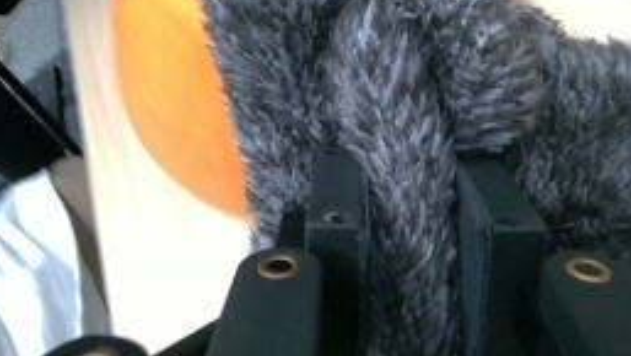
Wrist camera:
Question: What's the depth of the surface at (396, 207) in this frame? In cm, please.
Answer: Around 8.3 centimeters.

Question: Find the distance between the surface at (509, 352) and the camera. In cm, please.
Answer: Roughly 7.8 centimeters.

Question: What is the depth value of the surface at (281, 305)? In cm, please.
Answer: 6.3 centimeters or so.

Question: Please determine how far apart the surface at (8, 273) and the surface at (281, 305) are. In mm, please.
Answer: That's roughly 312 millimeters.

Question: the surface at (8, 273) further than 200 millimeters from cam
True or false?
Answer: true

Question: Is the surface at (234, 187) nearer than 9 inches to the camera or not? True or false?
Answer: true

